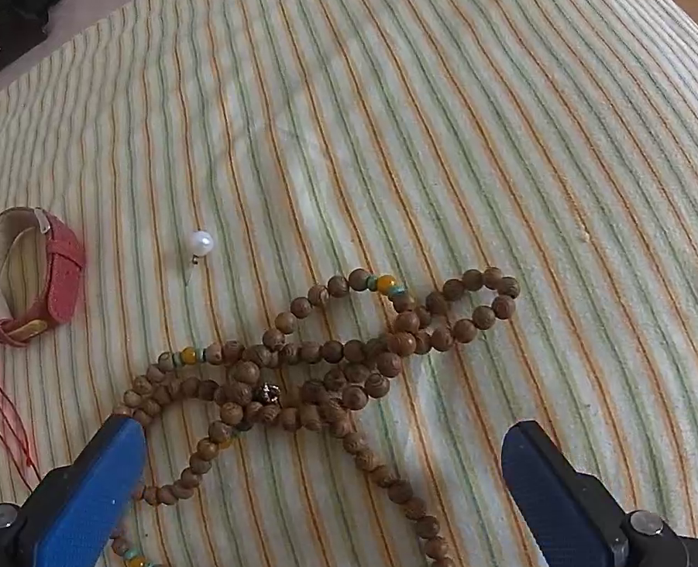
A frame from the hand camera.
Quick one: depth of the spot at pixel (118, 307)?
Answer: The range from the camera to the spot at pixel (118, 307) is 16.6 centimetres.
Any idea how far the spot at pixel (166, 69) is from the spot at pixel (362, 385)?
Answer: The spot at pixel (362, 385) lies at a distance from the spot at pixel (166, 69) of about 17.5 centimetres.
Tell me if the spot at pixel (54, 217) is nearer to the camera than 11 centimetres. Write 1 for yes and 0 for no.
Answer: 0
